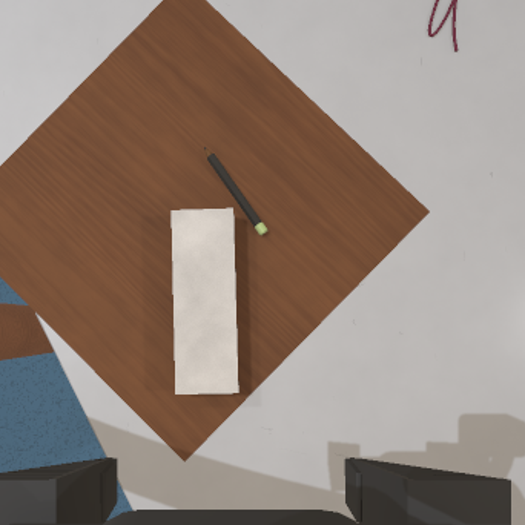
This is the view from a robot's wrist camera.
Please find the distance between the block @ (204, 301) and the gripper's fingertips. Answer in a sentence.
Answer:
From the end effector fingertips to the block @ (204, 301) it is 277 mm.
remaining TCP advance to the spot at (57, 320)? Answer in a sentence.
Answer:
The forward offset of the spot at (57, 320) from the gripper's fingertips along the approach axis is 302 mm.
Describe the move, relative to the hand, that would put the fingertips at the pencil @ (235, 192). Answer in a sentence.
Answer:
The displacement from the fingertips to the pencil @ (235, 192) in the end-effector frame is 5 mm to the right, 179 mm up and 294 mm forward.
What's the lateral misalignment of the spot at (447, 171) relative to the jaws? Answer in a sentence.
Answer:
The side-to-side move that centers the gripper on the spot at (447, 171) is 222 mm to the right.
